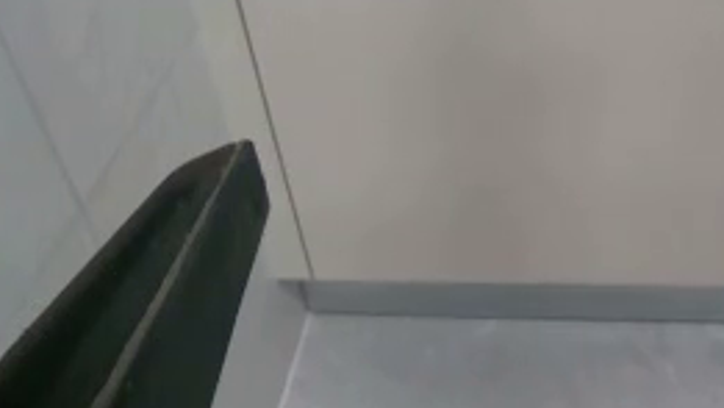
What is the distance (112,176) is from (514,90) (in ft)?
1.001

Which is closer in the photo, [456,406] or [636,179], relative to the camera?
[636,179]

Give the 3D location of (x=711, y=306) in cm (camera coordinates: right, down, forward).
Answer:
(36.7, 10.9, 89.0)

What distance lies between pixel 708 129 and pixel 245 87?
381 millimetres

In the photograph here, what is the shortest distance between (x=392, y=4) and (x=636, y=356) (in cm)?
45.2

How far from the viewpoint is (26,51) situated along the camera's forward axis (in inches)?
20.96

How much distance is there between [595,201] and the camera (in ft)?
2.527

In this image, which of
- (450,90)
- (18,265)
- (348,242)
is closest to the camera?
(18,265)

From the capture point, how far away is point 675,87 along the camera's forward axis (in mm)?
680

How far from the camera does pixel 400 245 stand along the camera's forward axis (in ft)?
2.772

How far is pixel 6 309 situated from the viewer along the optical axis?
0.517m

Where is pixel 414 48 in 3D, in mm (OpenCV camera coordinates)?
(43, -120, 703)

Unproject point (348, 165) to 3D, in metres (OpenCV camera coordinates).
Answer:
(-0.008, -0.033, 0.792)

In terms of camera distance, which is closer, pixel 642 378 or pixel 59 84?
pixel 59 84

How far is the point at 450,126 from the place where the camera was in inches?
29.34

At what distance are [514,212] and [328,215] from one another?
17.0 cm

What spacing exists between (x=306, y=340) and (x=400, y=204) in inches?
9.09

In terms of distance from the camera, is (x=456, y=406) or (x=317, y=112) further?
(x=456, y=406)

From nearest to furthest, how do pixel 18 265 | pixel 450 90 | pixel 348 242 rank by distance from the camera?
pixel 18 265, pixel 450 90, pixel 348 242

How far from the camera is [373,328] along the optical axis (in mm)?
968

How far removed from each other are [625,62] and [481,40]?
0.373 ft

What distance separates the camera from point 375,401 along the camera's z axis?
0.911 meters

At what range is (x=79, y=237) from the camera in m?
0.579
